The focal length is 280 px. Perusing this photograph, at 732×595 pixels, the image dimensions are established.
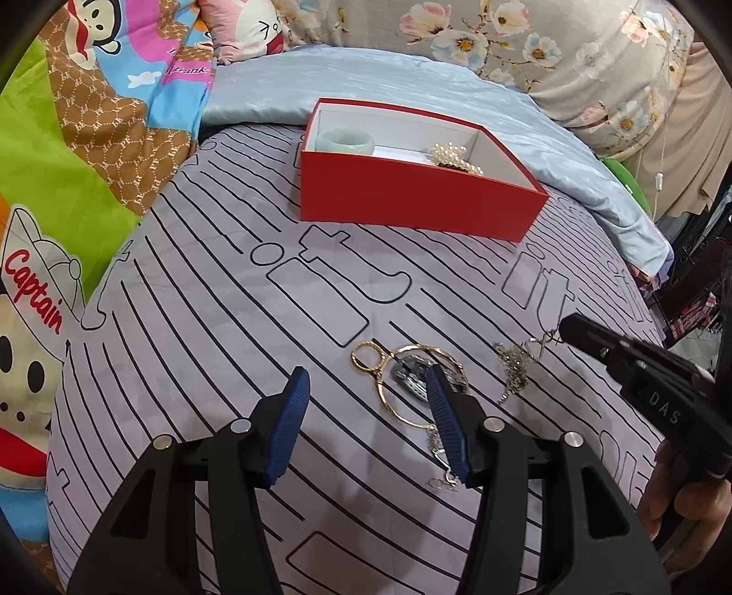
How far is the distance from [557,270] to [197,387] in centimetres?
34.1

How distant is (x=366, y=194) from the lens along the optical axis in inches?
8.47

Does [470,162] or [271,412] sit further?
[470,162]

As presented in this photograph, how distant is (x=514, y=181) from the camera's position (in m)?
0.27

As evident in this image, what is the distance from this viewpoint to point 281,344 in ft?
0.55

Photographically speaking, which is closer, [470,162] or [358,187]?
[358,187]

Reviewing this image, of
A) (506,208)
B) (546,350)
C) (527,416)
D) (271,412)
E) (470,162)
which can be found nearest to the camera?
(271,412)

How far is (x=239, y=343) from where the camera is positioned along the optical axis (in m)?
0.16

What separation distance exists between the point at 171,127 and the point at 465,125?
425 millimetres

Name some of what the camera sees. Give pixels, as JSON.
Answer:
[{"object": "thin silver chain", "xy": [517, 366]}]

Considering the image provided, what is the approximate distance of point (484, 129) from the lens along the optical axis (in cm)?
31.7

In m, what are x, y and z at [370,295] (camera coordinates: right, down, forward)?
(0.003, -0.001, 0.198)

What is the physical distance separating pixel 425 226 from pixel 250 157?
221 mm

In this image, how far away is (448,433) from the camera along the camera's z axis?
8.5 cm

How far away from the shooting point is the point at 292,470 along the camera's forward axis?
0.13 meters

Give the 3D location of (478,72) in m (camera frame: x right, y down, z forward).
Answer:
(0.462, -0.922, 0.810)

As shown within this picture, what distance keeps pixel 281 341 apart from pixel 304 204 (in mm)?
115

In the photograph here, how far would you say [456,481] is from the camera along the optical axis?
0.13m
